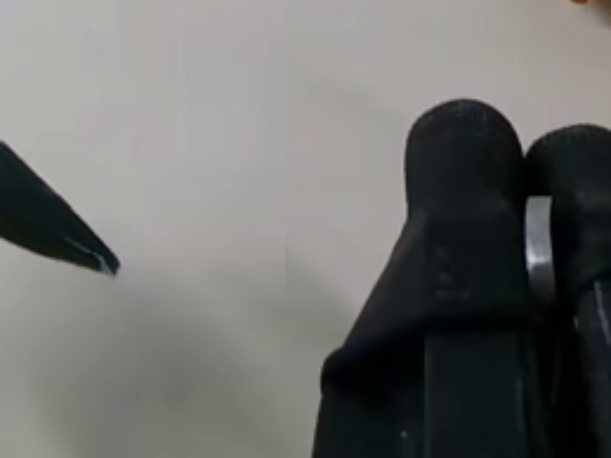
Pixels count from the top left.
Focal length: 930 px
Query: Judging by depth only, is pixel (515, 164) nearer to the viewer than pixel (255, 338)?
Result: yes
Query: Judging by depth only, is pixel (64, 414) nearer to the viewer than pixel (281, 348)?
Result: no
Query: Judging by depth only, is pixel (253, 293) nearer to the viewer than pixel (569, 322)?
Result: no
